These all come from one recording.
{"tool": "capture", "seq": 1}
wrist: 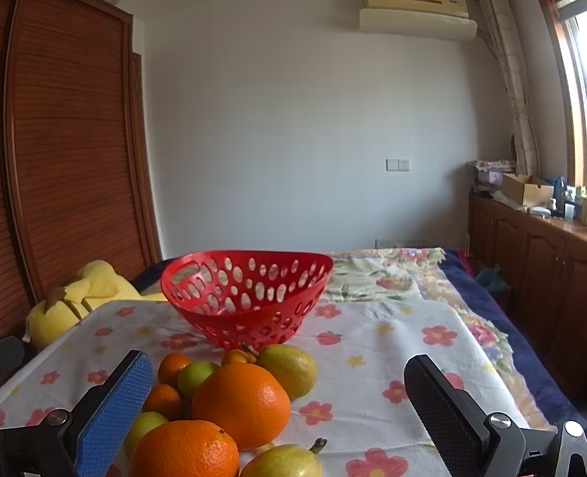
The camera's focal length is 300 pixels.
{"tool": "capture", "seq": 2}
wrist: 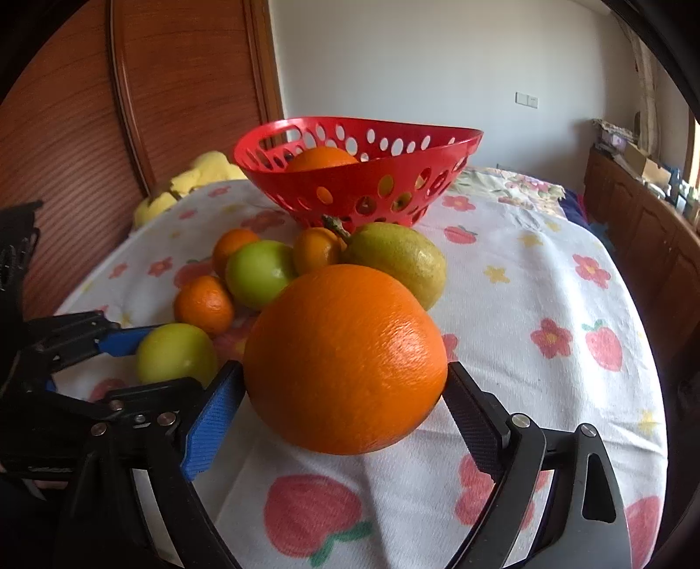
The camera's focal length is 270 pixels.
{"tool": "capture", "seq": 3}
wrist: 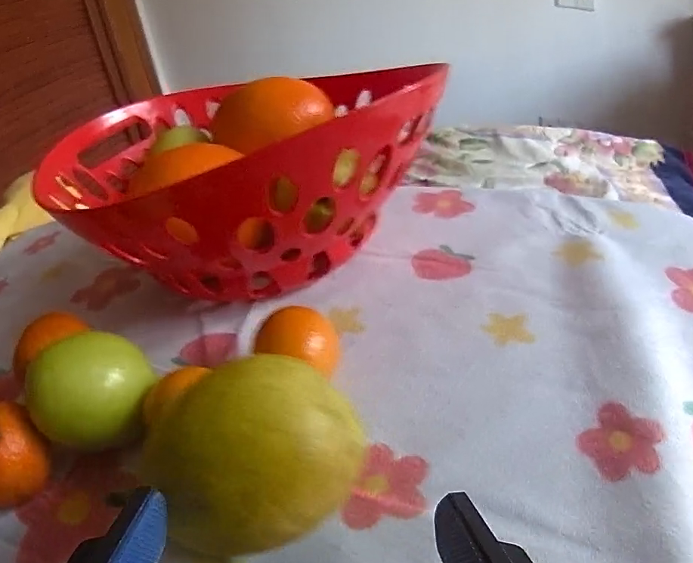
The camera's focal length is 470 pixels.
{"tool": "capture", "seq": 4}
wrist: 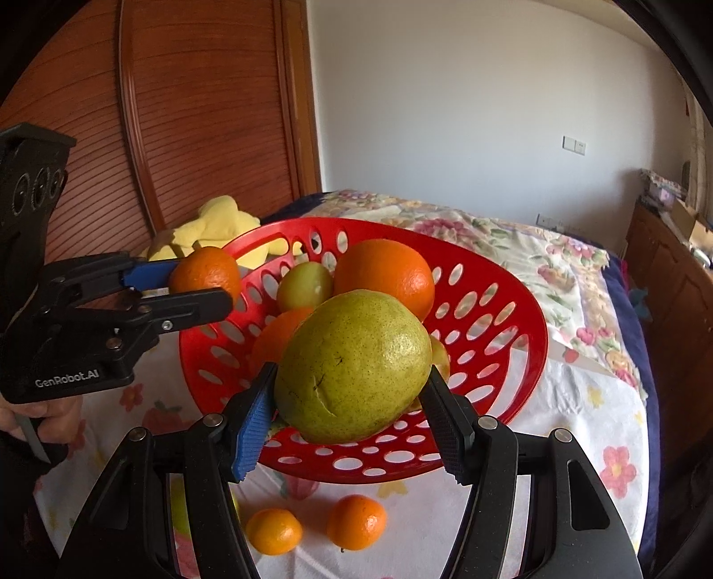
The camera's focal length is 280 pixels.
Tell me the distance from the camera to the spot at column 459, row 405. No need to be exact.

0.08 m.

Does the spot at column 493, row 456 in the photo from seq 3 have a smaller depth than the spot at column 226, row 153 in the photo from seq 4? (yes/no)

Yes.

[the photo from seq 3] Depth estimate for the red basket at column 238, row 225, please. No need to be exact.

0.18 m.

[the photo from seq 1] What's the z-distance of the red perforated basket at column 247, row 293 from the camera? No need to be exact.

0.50 m.

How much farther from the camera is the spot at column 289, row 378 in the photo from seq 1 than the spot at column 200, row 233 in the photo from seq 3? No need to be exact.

0.09 m.

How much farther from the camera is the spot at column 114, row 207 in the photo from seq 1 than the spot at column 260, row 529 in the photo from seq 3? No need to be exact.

1.05 m.

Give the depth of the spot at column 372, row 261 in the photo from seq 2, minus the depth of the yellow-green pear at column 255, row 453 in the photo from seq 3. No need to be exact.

0.04 m.

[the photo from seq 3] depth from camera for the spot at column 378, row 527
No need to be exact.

0.13 m.

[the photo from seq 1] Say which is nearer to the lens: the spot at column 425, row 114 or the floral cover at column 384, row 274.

The floral cover at column 384, row 274.

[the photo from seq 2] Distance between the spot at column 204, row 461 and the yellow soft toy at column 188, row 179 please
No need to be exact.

0.75 m.

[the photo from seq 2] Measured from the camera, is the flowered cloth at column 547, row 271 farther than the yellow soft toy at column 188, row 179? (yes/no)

No.

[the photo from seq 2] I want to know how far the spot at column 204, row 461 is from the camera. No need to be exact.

0.06 m.

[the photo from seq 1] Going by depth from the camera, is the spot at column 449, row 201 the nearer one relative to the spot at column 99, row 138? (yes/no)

No.

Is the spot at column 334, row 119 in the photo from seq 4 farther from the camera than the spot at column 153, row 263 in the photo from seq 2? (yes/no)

Yes.

